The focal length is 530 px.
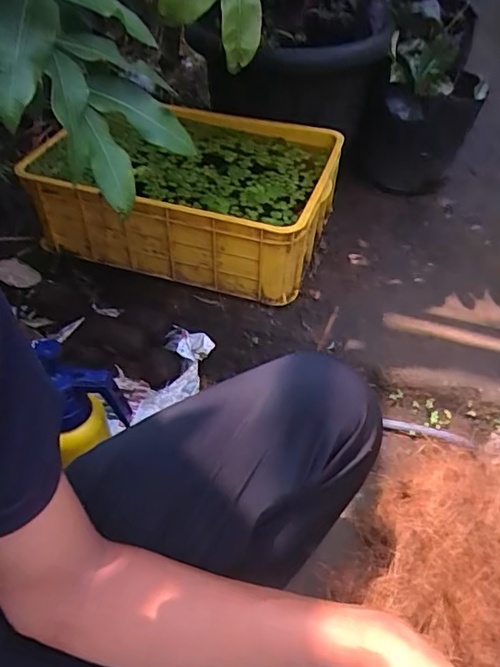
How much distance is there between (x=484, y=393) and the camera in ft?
3.031

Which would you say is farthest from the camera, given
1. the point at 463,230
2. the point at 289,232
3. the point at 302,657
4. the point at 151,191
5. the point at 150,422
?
the point at 463,230

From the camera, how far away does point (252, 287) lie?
3.416 feet

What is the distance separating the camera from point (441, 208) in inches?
50.34

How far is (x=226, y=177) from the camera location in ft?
3.520

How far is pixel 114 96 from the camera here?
0.521 meters

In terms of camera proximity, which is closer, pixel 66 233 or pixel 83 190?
pixel 83 190

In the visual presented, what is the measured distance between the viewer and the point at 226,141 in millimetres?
1176

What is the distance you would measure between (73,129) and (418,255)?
888 mm

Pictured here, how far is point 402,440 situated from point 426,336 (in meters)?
0.206

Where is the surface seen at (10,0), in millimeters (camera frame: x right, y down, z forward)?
(-192, -268, 424)

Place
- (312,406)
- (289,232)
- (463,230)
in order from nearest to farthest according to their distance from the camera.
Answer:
1. (312,406)
2. (289,232)
3. (463,230)

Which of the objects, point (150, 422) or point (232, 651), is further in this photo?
point (150, 422)

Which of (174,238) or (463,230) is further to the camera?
(463,230)

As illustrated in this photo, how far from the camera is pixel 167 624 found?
0.384 metres

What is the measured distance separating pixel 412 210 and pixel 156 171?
25.15 inches

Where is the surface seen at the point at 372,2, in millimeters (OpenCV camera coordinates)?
(253, -685, 1092)

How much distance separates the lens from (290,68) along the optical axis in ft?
3.693

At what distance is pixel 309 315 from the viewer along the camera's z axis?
1047mm

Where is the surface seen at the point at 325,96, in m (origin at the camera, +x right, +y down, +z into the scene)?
(0.172, -0.543, 1.209)

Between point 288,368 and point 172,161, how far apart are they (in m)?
0.769

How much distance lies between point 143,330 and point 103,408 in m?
0.280

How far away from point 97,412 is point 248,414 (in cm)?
36.4
